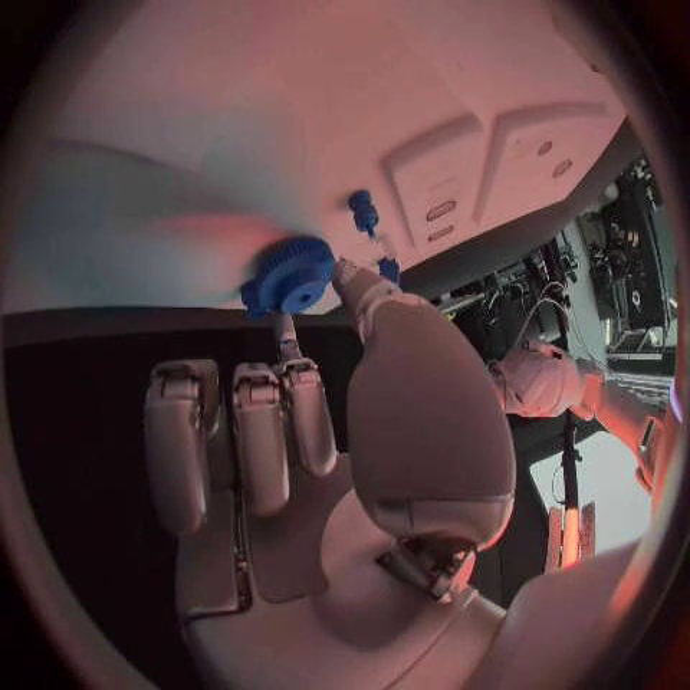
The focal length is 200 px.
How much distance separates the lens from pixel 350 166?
0.077m

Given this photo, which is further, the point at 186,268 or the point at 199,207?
the point at 186,268

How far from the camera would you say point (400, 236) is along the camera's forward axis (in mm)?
154

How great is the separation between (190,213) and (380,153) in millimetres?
90

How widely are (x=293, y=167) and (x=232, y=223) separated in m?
0.039

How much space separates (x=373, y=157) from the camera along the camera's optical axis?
75 mm

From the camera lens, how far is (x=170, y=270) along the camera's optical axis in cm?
8.6

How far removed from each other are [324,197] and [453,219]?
0.115 metres

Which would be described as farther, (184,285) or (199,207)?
(184,285)

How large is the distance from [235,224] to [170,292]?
6.9 cm

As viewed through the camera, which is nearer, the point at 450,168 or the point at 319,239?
the point at 450,168

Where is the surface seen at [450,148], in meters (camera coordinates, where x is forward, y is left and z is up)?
(0.068, -0.055, 0.077)

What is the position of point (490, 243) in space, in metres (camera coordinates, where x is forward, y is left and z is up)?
(0.222, -0.226, 0.120)

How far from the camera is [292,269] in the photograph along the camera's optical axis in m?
0.120

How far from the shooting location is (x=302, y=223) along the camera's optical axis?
104 millimetres

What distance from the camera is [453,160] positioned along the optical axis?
0.246ft

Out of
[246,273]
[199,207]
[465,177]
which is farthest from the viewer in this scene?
[246,273]

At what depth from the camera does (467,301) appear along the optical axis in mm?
1196

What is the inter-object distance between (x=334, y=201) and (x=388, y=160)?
3.5 cm

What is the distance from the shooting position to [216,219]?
74 millimetres

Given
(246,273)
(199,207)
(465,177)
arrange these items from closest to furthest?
(199,207) → (465,177) → (246,273)

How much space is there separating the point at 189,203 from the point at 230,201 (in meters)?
0.019

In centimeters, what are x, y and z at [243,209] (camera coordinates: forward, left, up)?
(7.7, 4.6, 5.1)
